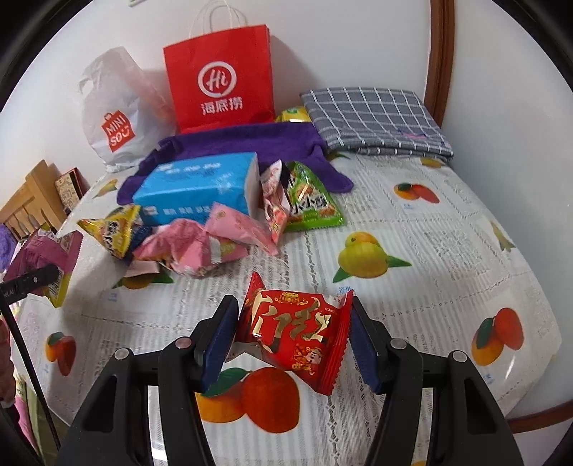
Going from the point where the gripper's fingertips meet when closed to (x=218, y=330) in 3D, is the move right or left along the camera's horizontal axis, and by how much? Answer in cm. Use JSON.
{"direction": "left", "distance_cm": 3.0}

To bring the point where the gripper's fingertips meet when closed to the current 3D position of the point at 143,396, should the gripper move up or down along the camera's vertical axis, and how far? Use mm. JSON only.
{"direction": "down", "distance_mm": 19}

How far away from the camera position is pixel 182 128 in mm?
423

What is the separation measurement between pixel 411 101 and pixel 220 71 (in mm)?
482

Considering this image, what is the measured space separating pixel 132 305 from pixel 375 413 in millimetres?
238

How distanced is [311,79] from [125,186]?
493 mm

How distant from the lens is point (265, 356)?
0.300 ft

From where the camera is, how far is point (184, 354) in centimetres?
6.4

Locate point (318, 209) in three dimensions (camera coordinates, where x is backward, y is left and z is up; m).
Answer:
(-0.236, -0.030, 0.037)

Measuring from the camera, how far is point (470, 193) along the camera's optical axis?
0.297 metres

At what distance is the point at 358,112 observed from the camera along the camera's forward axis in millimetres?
427

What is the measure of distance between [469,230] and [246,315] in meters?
0.304

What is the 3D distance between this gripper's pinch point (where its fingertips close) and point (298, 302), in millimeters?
30

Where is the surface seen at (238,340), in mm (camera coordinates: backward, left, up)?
(-95, 25, -45)

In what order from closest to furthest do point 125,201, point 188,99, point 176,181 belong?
point 176,181 < point 125,201 < point 188,99

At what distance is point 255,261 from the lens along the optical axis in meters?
0.216

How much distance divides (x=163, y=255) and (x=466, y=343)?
0.978 feet

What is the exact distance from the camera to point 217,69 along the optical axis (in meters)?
0.328

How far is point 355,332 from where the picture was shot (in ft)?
0.289

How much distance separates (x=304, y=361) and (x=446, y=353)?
0.474ft

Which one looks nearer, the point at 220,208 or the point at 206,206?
the point at 220,208

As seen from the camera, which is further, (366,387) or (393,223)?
(393,223)

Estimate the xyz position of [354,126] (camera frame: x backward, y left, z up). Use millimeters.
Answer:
(-398, -132, 244)

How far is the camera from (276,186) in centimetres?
25.2

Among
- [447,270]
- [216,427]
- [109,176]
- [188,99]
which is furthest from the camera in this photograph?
[109,176]

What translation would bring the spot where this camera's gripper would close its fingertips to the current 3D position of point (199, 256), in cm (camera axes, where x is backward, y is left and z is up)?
(-4.8, 7.9, 2.6)

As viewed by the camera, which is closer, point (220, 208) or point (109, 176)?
point (220, 208)
